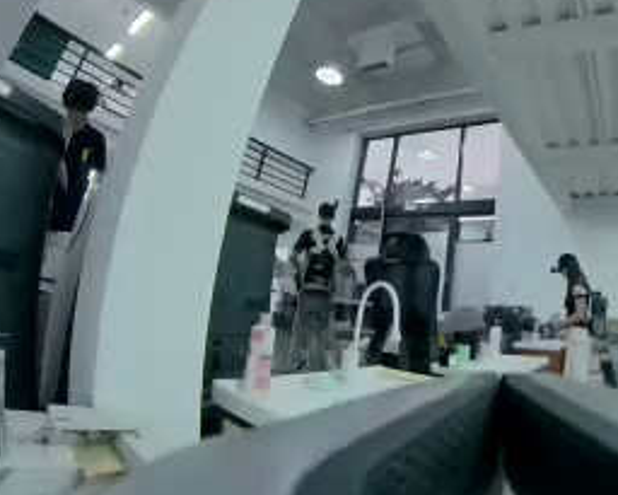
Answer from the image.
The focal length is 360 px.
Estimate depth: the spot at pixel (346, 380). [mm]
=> About 1327 mm.
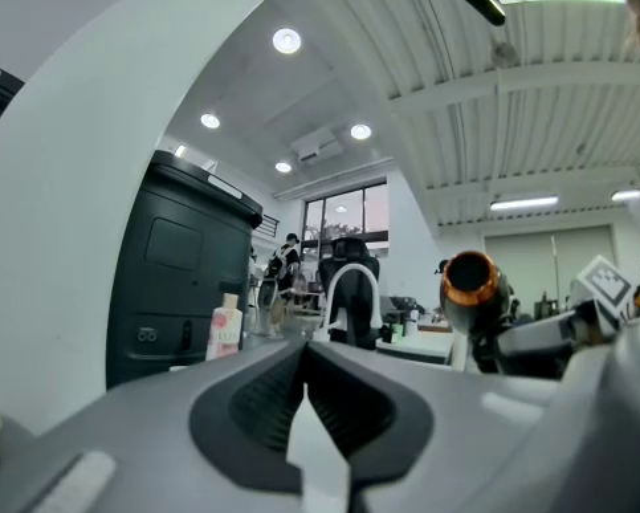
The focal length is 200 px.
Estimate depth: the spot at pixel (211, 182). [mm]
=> About 535 mm.
